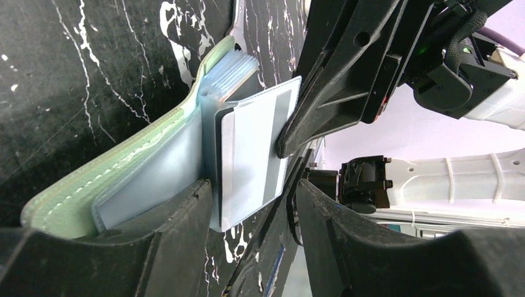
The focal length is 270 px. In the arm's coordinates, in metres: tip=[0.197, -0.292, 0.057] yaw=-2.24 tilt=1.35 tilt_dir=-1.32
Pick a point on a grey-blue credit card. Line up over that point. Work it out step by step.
Grey-blue credit card: at (251, 161)
Spot straight below the gripper: (247, 182)
Gap right in the picture: about -0.004 m
Gap up in the picture: about 0.012 m
Picture right, in the arm's axes = (cos(yaw), sin(yaw)) = (cos(-2.24), sin(-2.24)) = (-0.620, -0.784)
Picture up, in the arm's axes = (-sin(yaw), cos(yaw)) = (0.784, -0.620)
Move = gap right * picture right + gap up * picture up = -0.004 * (-0.620, -0.784) + 0.012 * (0.784, -0.620) = (0.012, -0.004) m
Target = tip + move = (0.197, -0.292) + (0.012, -0.004) = (0.209, -0.296) m
Distance to move = sqrt(0.012^2 + (-0.004)^2) = 0.013 m
Lined up before moving (within 0.02 m)? 0.013 < 0.02, so yes
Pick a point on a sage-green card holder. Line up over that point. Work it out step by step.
Sage-green card holder: at (118, 179)
Spot straight below the gripper: (247, 182)
Gap right in the picture: about -0.069 m
Gap up in the picture: about 0.007 m
Picture right, in the arm's axes = (cos(yaw), sin(yaw)) = (cos(-2.24), sin(-2.24)) = (-0.620, -0.784)
Picture up, in the arm's axes = (-sin(yaw), cos(yaw)) = (0.784, -0.620)
Move = gap right * picture right + gap up * picture up = -0.069 * (-0.620, -0.784) + 0.007 * (0.784, -0.620) = (0.048, 0.050) m
Target = tip + move = (0.197, -0.292) + (0.048, 0.050) = (0.245, -0.242) m
Distance to move = sqrt(0.048^2 + 0.050^2) = 0.069 m
Lined up before moving (within 0.02 m)? 0.069 >= 0.02, so no
